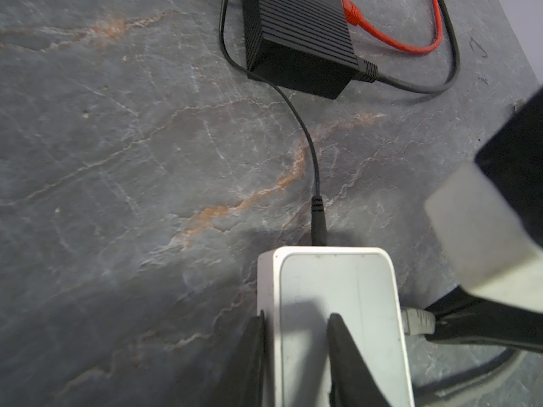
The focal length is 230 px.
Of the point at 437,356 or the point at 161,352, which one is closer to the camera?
the point at 161,352

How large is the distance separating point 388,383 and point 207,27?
19.9cm

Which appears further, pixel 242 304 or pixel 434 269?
pixel 434 269

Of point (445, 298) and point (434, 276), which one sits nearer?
point (445, 298)

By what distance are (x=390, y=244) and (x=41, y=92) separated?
195 millimetres

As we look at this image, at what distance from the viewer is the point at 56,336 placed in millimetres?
86

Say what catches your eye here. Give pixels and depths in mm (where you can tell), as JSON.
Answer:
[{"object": "red cable", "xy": [399, 42]}, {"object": "thin black power lead", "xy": [317, 218], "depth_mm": 122}, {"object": "white switch", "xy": [350, 282], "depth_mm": 99}, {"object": "black power brick", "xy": [300, 45], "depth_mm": 127}]

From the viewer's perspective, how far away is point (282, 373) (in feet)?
0.265

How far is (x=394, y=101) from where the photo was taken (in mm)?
195

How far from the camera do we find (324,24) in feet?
0.466

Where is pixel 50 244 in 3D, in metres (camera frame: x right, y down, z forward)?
(-0.080, 0.014, 0.092)

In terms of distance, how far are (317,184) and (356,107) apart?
0.079 m

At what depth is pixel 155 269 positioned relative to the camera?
0.101 metres

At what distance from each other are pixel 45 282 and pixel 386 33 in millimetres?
302

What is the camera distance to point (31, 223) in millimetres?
91

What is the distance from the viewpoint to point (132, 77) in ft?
0.387

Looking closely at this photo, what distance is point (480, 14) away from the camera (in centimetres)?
36.1

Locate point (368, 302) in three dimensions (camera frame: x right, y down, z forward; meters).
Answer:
(0.043, 0.041, 0.100)
